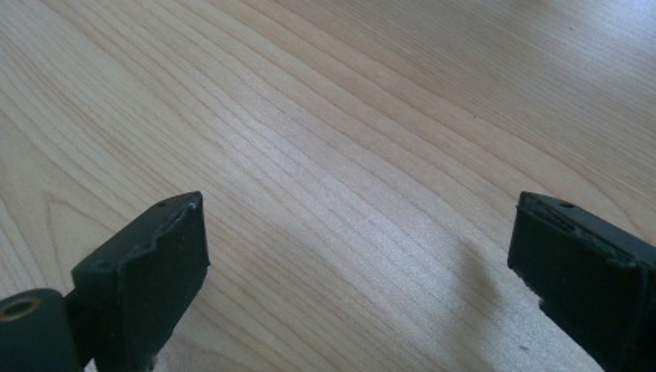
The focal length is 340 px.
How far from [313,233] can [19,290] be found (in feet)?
0.33

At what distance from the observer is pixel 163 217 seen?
0.237 ft

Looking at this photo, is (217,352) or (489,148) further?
(489,148)

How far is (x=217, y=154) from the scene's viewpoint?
13.1 cm

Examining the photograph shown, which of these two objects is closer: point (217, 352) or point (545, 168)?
point (217, 352)

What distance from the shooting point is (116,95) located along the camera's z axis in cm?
14.6

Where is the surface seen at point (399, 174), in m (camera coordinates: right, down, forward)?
(0.027, -0.004, 0.125)

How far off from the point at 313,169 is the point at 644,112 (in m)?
0.13

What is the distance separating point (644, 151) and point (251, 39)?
0.17 m

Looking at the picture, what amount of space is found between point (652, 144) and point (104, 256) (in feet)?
0.58

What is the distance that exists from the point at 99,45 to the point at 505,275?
0.20 meters

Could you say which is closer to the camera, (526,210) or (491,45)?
(526,210)

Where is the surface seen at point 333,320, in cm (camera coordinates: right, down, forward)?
(0.2, 4.2, 10.4)

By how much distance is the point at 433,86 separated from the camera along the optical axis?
5.60 inches

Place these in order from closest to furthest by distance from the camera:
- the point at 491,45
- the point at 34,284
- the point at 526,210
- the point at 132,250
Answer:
1. the point at 132,250
2. the point at 526,210
3. the point at 34,284
4. the point at 491,45

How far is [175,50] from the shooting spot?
0.16 meters

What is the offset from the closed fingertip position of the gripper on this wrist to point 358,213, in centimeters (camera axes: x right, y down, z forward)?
(0.2, 0.3, 0.6)

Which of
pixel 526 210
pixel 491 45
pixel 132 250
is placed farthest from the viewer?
pixel 491 45

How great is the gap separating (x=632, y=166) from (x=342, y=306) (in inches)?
4.64

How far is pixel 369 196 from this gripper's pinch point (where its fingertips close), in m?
0.01

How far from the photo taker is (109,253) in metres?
0.06

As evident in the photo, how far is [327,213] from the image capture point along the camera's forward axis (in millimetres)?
119

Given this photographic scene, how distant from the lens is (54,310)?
5.2 centimetres

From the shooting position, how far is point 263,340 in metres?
0.10

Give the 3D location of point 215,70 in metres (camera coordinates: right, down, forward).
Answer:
(-0.050, -0.051, 0.150)

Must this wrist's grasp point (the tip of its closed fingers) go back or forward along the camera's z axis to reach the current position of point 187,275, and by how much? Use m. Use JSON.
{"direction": "back", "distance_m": 0.035}

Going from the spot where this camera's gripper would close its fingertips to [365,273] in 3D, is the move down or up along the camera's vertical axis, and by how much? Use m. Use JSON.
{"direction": "down", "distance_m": 0.022}
